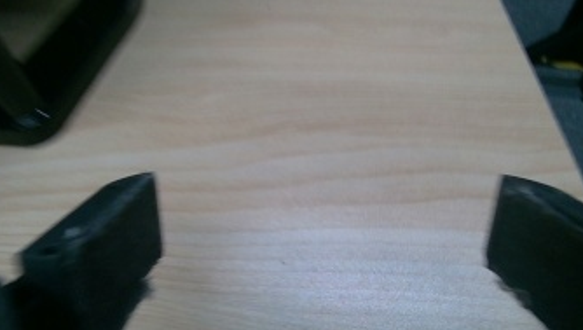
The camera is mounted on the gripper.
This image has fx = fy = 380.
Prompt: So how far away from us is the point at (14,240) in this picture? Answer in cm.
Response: 14.8

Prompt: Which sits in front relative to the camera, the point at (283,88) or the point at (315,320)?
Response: point at (315,320)

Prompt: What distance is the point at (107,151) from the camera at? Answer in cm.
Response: 17.9

